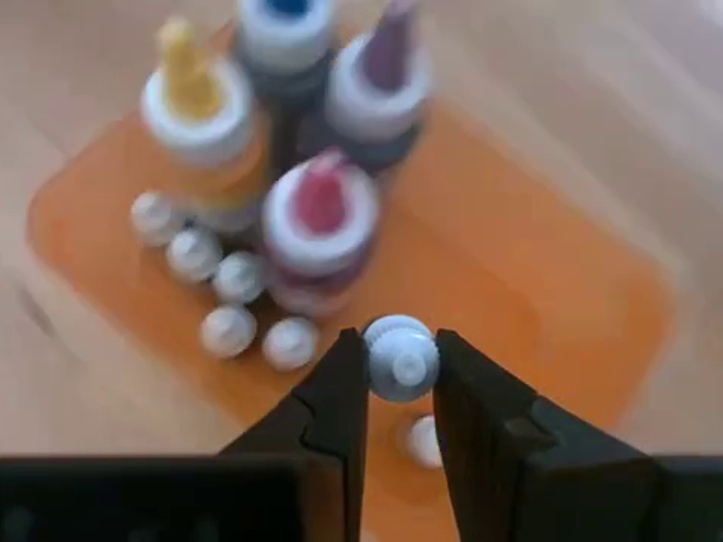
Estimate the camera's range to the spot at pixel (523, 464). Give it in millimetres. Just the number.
56
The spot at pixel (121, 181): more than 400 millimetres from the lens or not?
No
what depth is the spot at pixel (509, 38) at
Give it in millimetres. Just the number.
266
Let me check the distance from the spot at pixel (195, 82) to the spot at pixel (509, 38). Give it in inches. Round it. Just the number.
8
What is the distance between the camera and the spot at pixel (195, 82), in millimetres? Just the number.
120
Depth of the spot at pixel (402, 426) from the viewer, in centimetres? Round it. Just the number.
20
